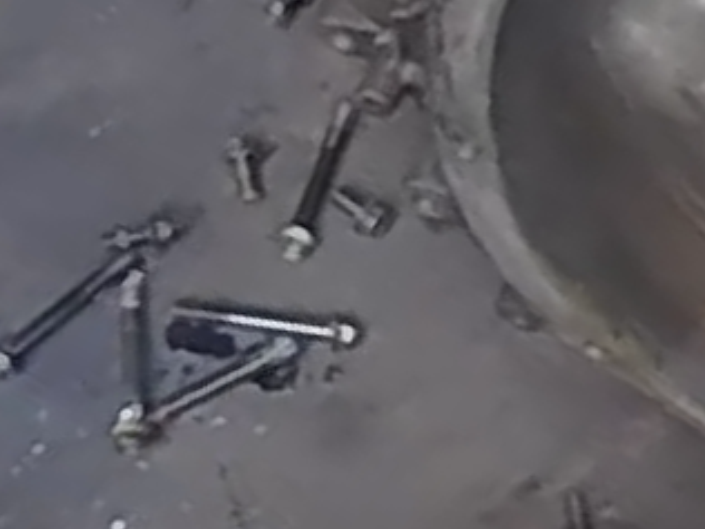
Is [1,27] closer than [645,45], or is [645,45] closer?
[645,45]

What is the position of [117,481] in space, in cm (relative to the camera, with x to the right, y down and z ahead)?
(-12.1, 11.1, 84.3)

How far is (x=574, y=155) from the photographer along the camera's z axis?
61.0 centimetres

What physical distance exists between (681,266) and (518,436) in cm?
23.3

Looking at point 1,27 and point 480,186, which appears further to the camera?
point 1,27

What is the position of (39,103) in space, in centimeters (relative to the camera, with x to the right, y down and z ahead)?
(-17.9, -9.2, 95.1)

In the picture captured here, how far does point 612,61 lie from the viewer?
589mm

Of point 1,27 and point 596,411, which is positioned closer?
point 596,411

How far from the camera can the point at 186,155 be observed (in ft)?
3.021

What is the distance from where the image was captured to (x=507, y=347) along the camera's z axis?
0.884 metres

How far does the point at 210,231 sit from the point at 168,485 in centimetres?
14.5

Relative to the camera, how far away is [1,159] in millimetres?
935

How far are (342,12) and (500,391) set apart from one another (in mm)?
267

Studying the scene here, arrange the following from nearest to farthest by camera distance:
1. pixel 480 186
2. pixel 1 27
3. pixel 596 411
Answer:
pixel 480 186 < pixel 596 411 < pixel 1 27

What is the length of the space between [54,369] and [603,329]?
1.153 feet

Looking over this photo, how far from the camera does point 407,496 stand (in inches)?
33.19

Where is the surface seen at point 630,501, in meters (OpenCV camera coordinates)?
(0.145, 0.124, 0.843)

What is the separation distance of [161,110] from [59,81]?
64 millimetres

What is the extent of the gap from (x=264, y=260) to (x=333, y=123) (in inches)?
3.73

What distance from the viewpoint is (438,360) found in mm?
879

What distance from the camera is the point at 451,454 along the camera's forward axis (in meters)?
0.855

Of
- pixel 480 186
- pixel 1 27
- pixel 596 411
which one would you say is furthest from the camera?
pixel 1 27

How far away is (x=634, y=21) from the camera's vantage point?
584mm
